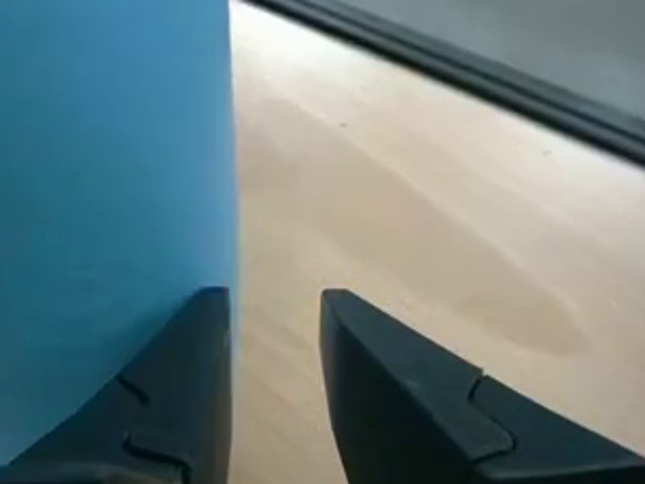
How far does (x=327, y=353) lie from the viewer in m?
0.107

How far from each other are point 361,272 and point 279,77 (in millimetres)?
84

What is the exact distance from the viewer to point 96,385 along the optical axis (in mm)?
99

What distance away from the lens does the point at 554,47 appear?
185.0cm

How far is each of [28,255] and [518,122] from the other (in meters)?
0.185

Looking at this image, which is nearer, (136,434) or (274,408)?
(136,434)

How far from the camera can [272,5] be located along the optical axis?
0.497 metres

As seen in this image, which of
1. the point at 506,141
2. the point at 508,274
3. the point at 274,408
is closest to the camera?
the point at 274,408

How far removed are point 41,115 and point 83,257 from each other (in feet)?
0.067

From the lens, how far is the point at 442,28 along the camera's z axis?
1885mm

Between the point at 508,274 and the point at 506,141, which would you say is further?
the point at 506,141

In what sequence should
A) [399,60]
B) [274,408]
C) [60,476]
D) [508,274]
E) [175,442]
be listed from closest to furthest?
[60,476] → [175,442] → [274,408] → [508,274] → [399,60]

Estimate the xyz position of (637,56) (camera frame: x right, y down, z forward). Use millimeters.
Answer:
(790, -474, 1847)

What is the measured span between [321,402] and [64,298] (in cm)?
9.2

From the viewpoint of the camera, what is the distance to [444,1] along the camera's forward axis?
1959 mm

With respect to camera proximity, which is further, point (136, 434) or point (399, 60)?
point (399, 60)

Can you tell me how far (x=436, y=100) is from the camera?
9.33 inches

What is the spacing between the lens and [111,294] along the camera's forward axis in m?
0.093

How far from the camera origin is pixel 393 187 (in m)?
0.212

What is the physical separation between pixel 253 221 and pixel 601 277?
0.095 m

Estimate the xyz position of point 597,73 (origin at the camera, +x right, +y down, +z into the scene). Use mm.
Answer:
(674, -422, 1800)

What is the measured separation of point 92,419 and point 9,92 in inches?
1.47

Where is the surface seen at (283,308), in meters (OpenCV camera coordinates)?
(-0.011, 0.017, 0.183)
